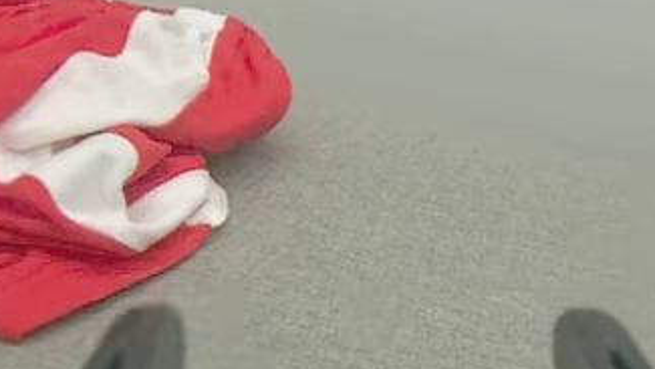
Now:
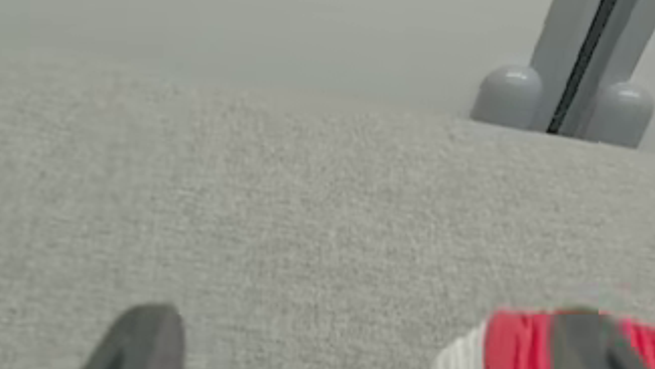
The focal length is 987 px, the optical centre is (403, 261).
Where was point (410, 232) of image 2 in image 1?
out of view
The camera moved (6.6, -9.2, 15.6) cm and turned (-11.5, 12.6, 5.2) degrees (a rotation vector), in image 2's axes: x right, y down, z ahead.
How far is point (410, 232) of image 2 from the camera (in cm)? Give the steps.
Match in image 1: out of view, so can't triangulate
Depth ≈ 26.0 cm
